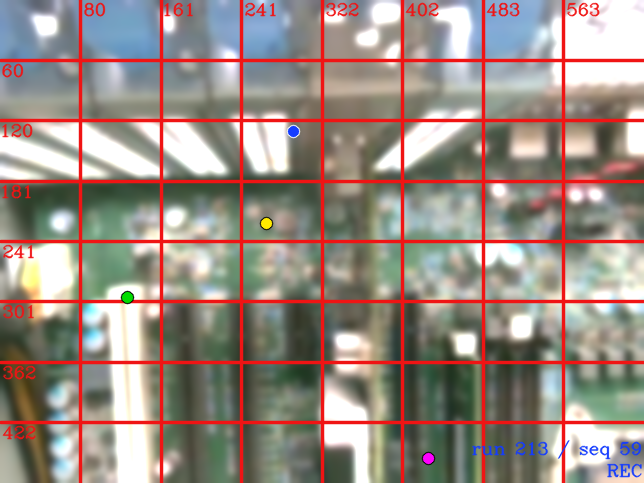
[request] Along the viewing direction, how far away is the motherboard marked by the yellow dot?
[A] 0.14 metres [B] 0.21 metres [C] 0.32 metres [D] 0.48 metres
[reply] B
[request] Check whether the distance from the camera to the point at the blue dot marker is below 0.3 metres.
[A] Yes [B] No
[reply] A
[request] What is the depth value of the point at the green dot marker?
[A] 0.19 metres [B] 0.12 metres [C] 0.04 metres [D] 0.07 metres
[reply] A
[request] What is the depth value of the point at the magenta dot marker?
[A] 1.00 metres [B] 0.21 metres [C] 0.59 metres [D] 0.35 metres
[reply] B
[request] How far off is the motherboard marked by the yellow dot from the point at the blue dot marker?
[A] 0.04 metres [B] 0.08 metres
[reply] B
